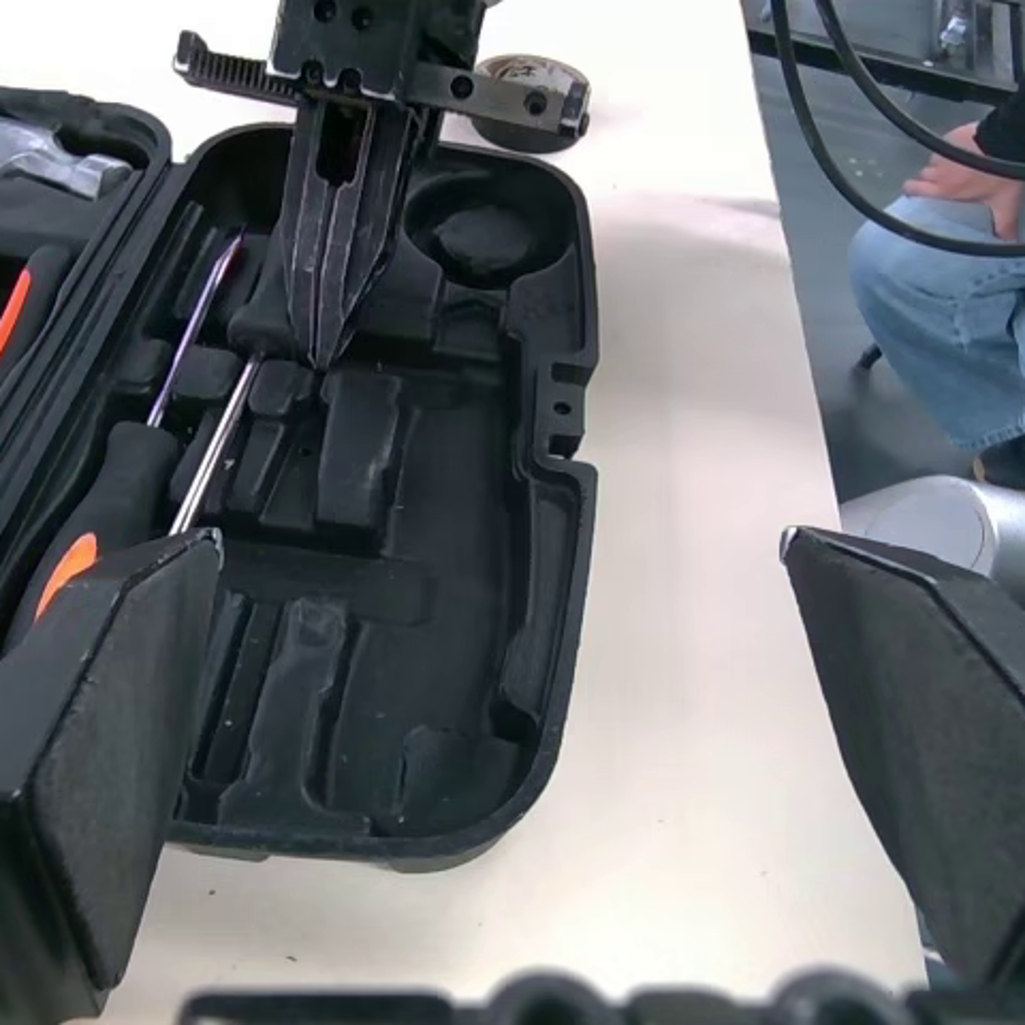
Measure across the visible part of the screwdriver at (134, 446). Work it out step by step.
Physical span ≈ 1.9 cm
Opposite edges: (112, 434), (172, 467)
Apparent span = sqrt((172 - 112)^2 + (467 - 434)^2) = 68 px
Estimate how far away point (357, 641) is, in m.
0.207
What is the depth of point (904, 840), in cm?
7.9
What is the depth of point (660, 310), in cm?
30.5
